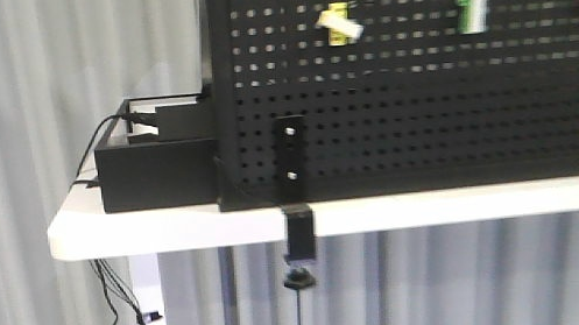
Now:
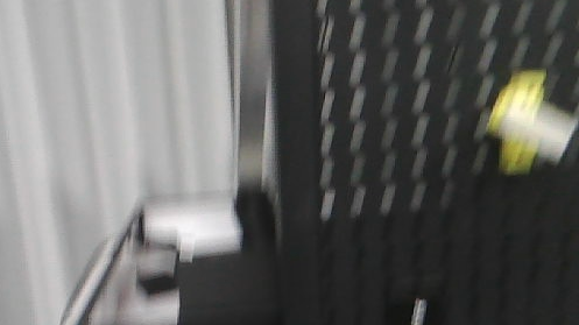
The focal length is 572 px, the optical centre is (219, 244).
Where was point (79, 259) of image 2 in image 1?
[77, 154]
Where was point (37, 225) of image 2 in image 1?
[41, 126]
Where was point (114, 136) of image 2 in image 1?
[100, 49]
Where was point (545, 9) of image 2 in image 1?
out of view
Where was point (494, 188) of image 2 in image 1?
[327, 58]
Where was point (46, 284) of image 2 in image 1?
[50, 176]
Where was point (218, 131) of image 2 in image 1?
[186, 42]
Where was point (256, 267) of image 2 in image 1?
[203, 114]
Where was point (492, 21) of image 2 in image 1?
out of view
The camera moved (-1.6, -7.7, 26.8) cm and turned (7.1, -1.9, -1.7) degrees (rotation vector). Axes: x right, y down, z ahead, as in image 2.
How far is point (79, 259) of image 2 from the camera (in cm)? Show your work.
In image 1: (77, 154)
Lens distortion: small
Corrected for the turn = (77, 154) rotated by (-7.1, 1.9, 1.7) degrees = (100, 222)
Shift in y = 222 - 259 = -37 px
Pixels from centre = 222 - 244 = -22 px
Depth = (focal length * move down - pixels from centre * move ahead) / shift = (572 * (-7.7) - (-22) * 26.8) / (-37) = (-4404.4 - (-589.6)) / (-37) = -3814.8 / (-37) = 103.1 cm
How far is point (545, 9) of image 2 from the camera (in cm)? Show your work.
In image 1: out of view, so can't triangulate
Depth ~ 27.8 cm
